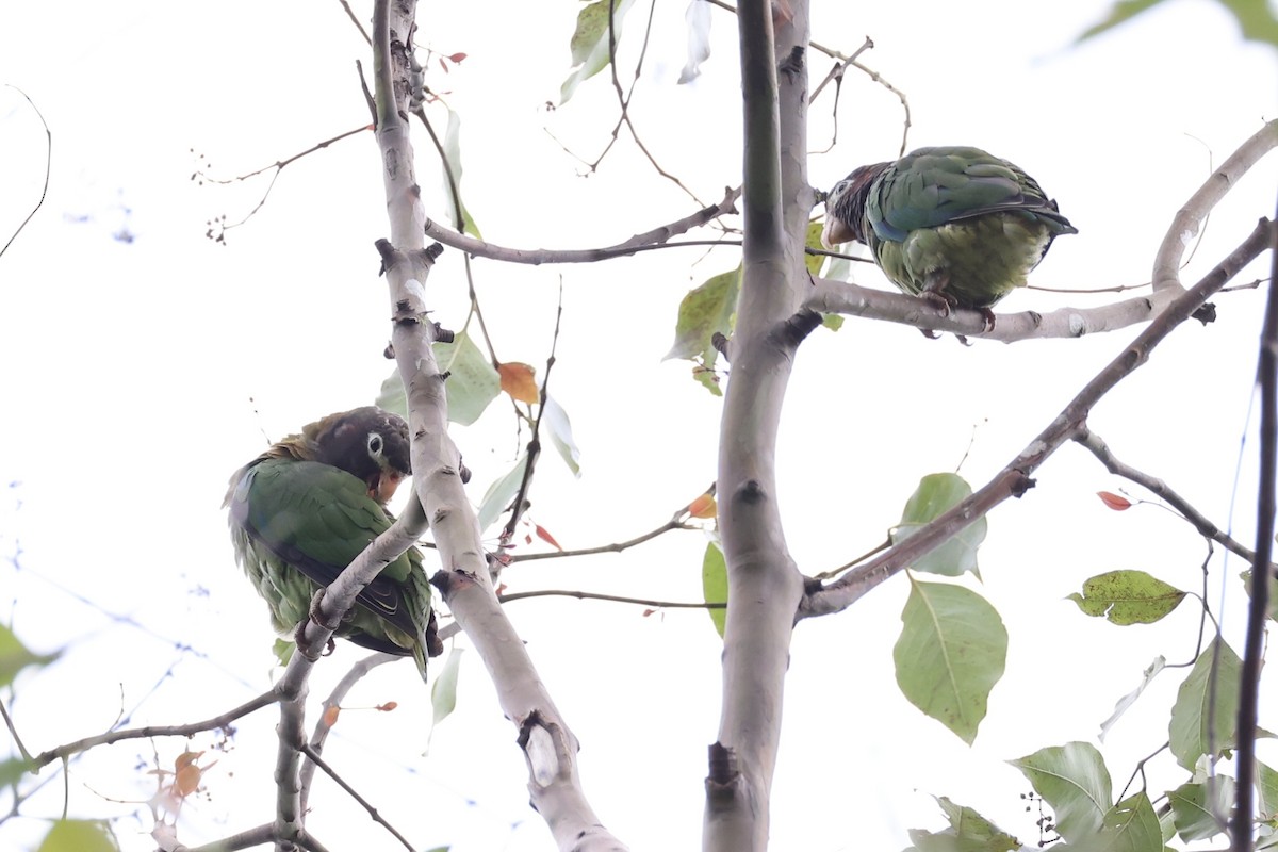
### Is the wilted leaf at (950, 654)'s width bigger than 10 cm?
Nope.

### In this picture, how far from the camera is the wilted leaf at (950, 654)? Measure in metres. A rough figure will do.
I'd say 1.20 m.

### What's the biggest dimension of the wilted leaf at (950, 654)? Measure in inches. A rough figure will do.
5 in, roughly.

